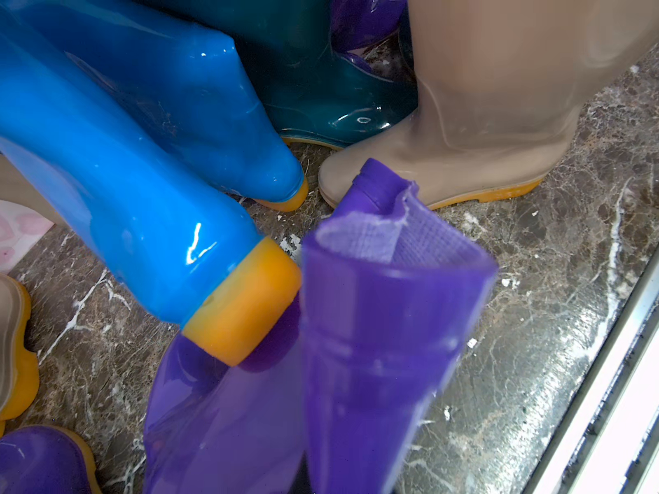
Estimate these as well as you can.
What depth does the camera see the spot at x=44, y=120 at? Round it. The camera is 0.12 m from the spot at x=44, y=120.
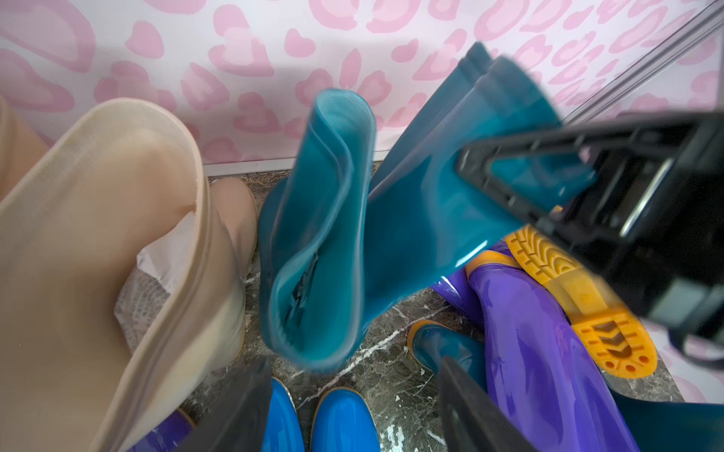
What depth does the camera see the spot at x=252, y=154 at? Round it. The camera is 0.44 m from the spot at x=252, y=154.
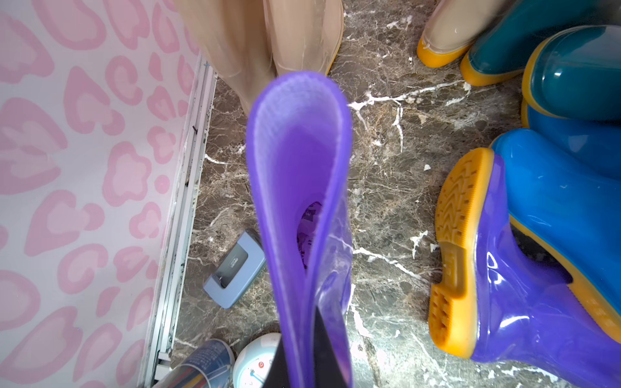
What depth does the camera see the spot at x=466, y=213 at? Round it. The camera is 0.25 m from the spot at x=466, y=213.
